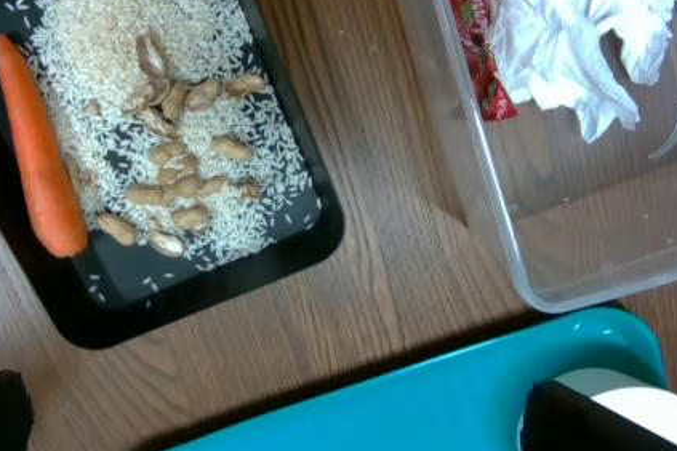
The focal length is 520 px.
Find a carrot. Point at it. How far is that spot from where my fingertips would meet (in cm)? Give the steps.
Where the fingertips would meet: pixel (274, 401), depth ~ 9.5 cm
Carrot: pixel (55, 208), depth ~ 30.9 cm
Forward = object depth - fingertip depth = 30.9 - 9.5 = 21.4 cm
Right of the fingertips ~ -13.3 cm
Down from the fingertips ~ -3.9 cm
Total distance = sqrt(forward**2 + right**2 + down**2) = sqrt(21.4**2 + (-13.3)**2 + (-3.9)**2) = 25.5 cm
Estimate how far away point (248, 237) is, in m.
0.34
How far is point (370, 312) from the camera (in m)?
0.36
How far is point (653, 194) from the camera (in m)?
0.35
